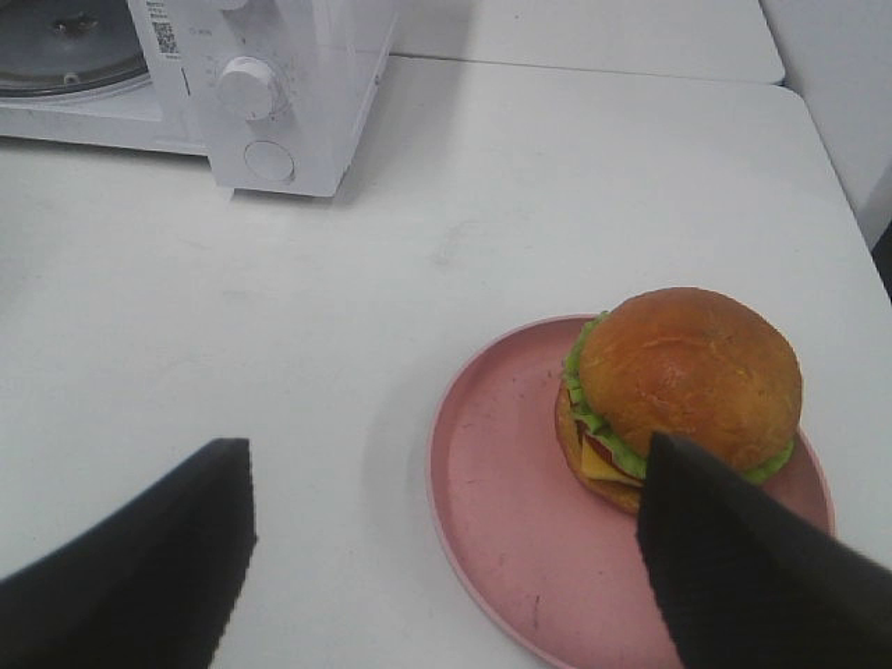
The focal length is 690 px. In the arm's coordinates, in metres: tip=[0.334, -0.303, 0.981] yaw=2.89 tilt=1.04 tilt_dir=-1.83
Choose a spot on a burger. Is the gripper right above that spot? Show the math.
Burger: at (683, 383)
Where the gripper would land: below the image
Gap right in the image ≈ 0.115 m
Gap up in the image ≈ 0.117 m
Image right, in the arm's axes = (cos(yaw), sin(yaw)) = (cos(2.89), sin(2.89)) = (-0.969, 0.249)
Image up, in the arm's axes = (-sin(yaw), cos(yaw)) = (-0.249, -0.969)
Move = gap right × image right + gap up × image up = 0.115 × (-0.969, 0.249) + 0.117 × (-0.249, -0.969) = (-0.141, -0.085) m
New position = tip + move = (0.334, -0.303) + (-0.141, -0.085) = (0.193, -0.388) m
Distance to move = √((-0.141)² + (-0.085)²) = 0.165 m
Lined up (within 0.02 m)? 0.165 ≥ 0.02, so no
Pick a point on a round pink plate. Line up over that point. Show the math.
Round pink plate: at (502, 475)
Where the gripper would land: below the image
Gap right in the image ≈ 0.042 m
Gap up in the image ≈ 0.117 m
Image right, in the arm's axes = (cos(yaw), sin(yaw)) = (cos(2.89), sin(2.89)) = (-0.969, 0.249)
Image up, in the arm's axes = (-sin(yaw), cos(yaw)) = (-0.249, -0.969)
Move = gap right × image right + gap up × image up = 0.042 × (-0.969, 0.249) + 0.117 × (-0.249, -0.969) = (-0.070, -0.103) m
New position = tip + move = (0.334, -0.303) + (-0.070, -0.103) = (0.264, -0.406) m
Distance to move = √((-0.070)² + (-0.103)²) = 0.125 m
Lined up before moving (within 0.02 m)? 0.125 ≥ 0.02, so no
